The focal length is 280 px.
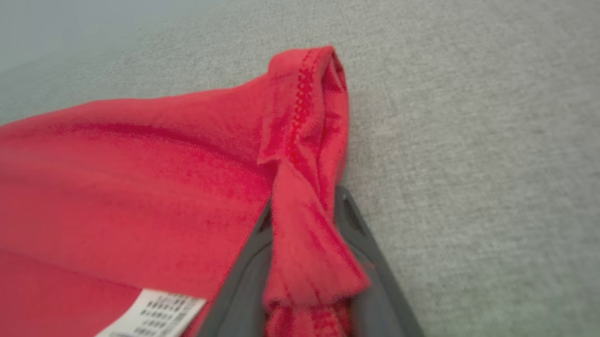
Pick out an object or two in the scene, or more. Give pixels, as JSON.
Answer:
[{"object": "red hem", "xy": [303, 238]}, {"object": "small white care label", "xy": [146, 328]}]

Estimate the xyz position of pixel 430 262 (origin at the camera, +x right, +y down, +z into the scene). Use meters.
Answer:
(0.037, 0.026, 0.075)

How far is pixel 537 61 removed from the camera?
10.7 cm

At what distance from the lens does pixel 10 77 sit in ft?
0.931

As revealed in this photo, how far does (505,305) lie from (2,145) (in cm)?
22.7

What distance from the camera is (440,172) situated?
0.090m

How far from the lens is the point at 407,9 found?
0.506 ft

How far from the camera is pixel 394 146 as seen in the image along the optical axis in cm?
10.0

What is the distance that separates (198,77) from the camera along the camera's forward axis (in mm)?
164

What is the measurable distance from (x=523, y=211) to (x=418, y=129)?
0.043m

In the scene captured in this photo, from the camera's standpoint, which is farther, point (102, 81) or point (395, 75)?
point (102, 81)

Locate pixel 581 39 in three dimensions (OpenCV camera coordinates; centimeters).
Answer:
(12.0, -5.6, 10.9)

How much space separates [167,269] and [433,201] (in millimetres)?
88

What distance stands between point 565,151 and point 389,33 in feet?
0.318

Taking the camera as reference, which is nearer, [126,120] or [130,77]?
[126,120]

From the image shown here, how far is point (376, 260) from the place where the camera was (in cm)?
6.8

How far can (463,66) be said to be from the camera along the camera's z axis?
116 mm
